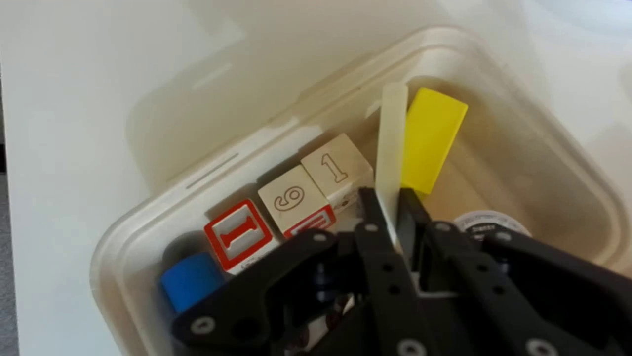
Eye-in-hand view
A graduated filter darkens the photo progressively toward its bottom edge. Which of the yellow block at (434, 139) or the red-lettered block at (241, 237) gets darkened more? the red-lettered block
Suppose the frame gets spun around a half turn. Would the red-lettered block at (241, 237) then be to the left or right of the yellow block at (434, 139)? right
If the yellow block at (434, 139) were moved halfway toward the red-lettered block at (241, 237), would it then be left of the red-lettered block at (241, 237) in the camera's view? no
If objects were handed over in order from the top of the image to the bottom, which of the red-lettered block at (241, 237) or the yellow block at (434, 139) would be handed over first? the yellow block
